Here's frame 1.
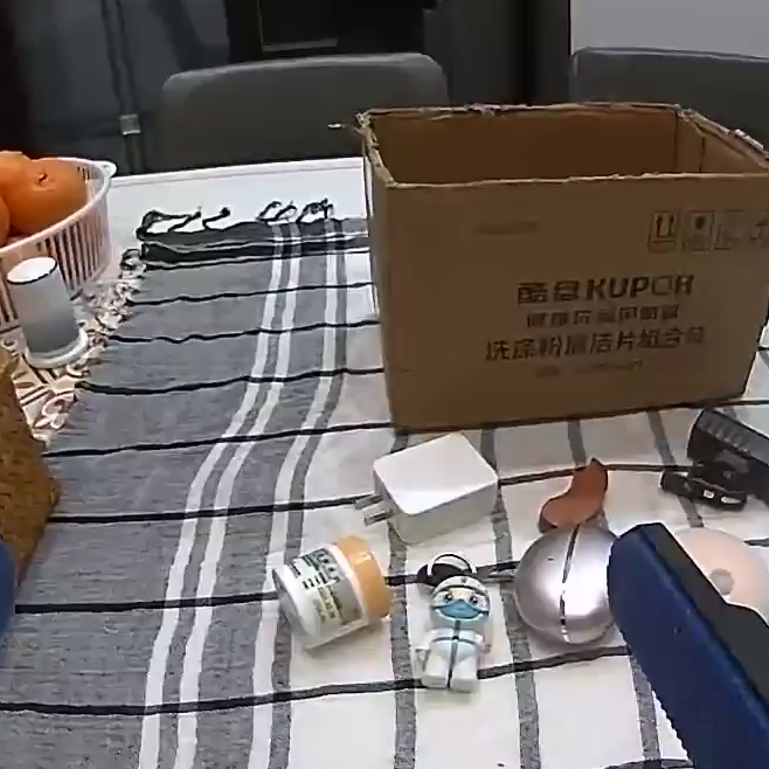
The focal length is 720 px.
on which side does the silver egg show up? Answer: Right.
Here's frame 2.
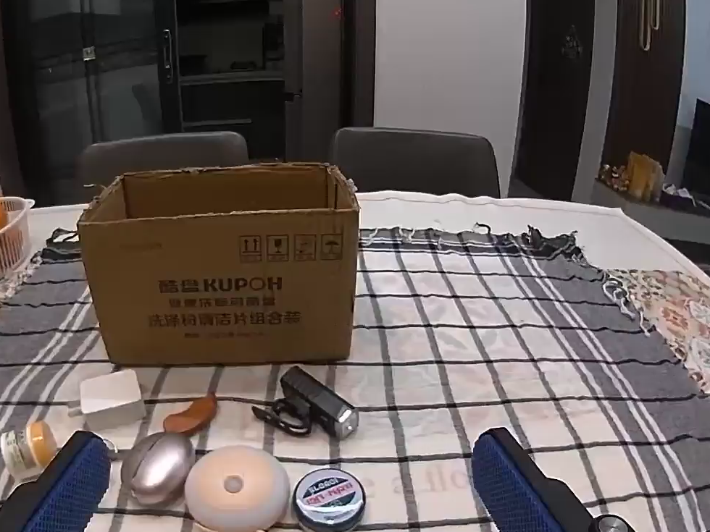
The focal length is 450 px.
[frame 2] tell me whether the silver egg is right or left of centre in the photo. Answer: Left.
